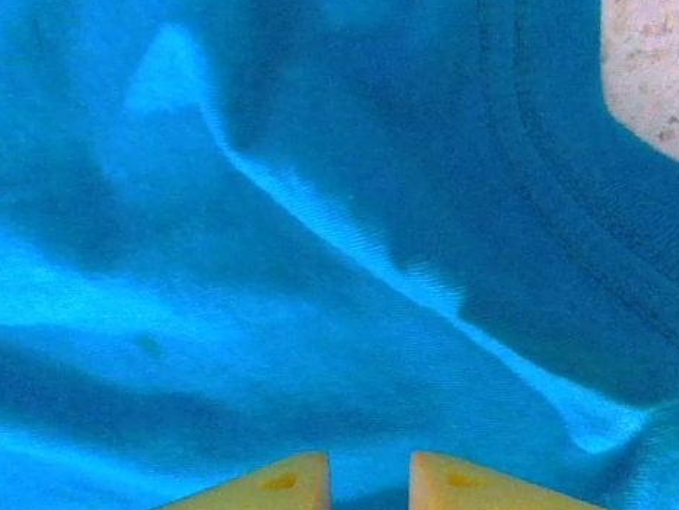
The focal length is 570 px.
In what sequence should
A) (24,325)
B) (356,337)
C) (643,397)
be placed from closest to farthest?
(643,397), (356,337), (24,325)

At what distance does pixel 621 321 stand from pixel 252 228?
0.08m

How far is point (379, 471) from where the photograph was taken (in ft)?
0.45

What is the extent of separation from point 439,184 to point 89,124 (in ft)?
0.29

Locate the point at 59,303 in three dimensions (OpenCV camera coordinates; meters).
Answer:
(-0.070, 0.012, 0.144)

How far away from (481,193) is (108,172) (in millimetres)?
90

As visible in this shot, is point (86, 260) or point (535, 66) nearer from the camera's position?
point (535, 66)

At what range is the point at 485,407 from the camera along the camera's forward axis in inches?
4.89

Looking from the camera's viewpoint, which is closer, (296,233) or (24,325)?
(296,233)

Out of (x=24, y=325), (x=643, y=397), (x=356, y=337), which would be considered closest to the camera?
(x=643, y=397)

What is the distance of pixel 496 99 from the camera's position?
0.11 meters

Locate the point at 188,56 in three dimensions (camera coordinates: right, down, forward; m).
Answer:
(-0.031, -0.040, 0.117)

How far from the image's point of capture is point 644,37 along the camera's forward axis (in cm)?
10.4

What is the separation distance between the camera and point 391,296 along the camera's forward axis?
12.7 centimetres

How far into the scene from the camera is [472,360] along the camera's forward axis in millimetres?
123

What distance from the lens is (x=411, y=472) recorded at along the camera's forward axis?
0.09 metres

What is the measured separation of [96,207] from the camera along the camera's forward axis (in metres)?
0.14

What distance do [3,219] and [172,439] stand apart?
2.71 inches

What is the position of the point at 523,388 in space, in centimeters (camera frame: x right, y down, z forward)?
(4.0, 2.9, 12.0)

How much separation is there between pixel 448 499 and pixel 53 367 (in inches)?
4.99

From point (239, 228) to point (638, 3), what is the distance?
9.4cm

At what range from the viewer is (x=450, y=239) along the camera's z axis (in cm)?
11.3

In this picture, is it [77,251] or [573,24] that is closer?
[573,24]
